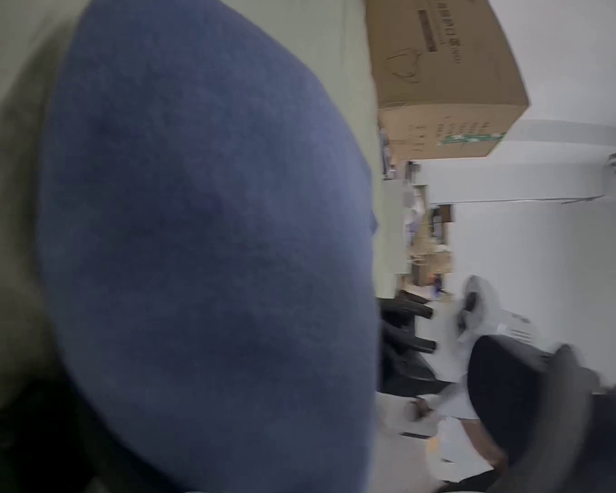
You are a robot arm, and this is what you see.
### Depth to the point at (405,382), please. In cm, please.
15.3cm

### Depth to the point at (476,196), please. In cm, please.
262.6cm

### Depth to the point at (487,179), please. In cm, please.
255.3cm

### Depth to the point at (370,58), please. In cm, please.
62.1cm

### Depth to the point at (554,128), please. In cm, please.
149.5cm

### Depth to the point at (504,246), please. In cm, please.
260.8cm

